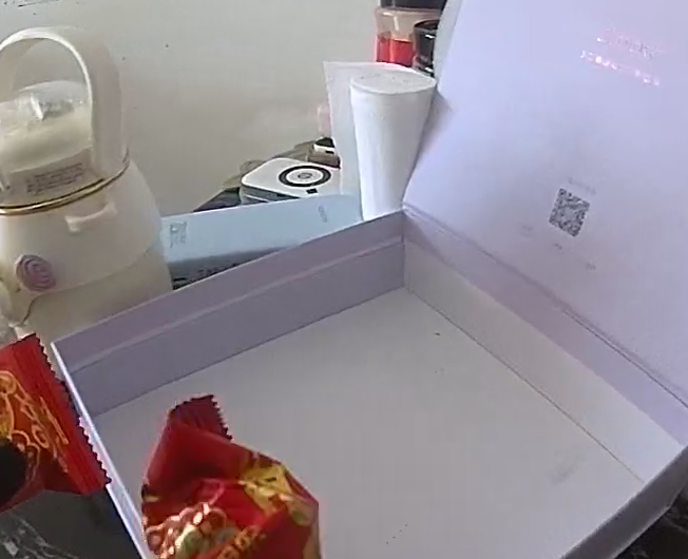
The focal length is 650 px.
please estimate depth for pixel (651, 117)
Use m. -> about 0.266 meters
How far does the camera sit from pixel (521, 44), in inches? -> about 12.6 inches
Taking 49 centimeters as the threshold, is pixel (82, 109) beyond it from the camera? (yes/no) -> no
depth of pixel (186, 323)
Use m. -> about 0.334 meters
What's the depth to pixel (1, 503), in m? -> about 0.136 meters
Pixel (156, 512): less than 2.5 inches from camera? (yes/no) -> no
